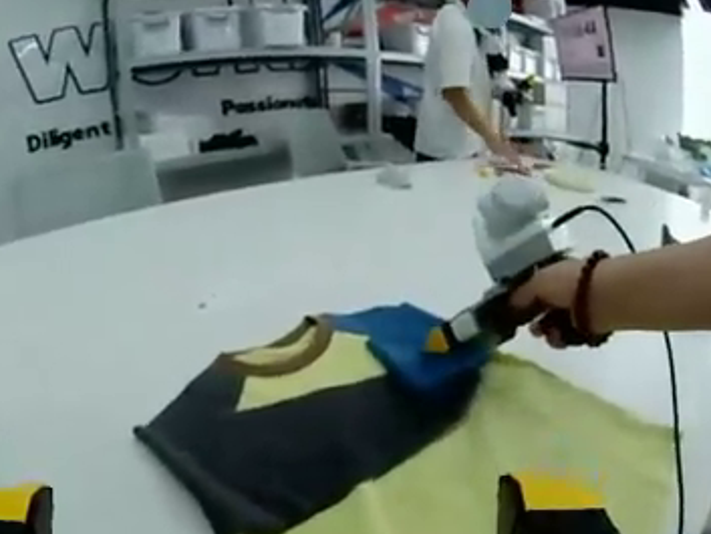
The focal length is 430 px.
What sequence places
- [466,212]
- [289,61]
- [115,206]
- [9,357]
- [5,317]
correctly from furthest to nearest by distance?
[289,61]
[115,206]
[466,212]
[5,317]
[9,357]

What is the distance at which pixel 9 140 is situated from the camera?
180.8 centimetres

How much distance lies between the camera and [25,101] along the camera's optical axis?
71.35 inches

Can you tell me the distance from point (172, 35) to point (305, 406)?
213.3cm

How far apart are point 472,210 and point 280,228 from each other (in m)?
0.45

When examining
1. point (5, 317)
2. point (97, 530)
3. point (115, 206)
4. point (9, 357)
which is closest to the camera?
point (97, 530)

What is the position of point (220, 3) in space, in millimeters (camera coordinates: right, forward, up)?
(-796, 2396, 1810)

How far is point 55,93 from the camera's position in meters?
1.93

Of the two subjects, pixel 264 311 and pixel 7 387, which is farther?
pixel 264 311

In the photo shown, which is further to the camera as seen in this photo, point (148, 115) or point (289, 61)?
point (289, 61)

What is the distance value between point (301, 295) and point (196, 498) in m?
0.34

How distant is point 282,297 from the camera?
56.3 centimetres

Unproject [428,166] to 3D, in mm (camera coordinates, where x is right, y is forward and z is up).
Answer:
(267, 1482, 354)

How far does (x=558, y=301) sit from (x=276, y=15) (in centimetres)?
226.2

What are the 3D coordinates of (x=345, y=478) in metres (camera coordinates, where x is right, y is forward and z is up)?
(-0.001, 0.290, -0.155)

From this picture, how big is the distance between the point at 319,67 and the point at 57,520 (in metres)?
3.23

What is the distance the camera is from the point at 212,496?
0.25 meters

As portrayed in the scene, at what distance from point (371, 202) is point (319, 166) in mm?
1380

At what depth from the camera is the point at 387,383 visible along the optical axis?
39.9 centimetres

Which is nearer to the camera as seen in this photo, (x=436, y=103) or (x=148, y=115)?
(x=436, y=103)

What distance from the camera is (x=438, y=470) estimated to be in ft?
1.01

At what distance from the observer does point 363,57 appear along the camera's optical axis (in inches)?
104.47

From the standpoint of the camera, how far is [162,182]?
1.96 metres
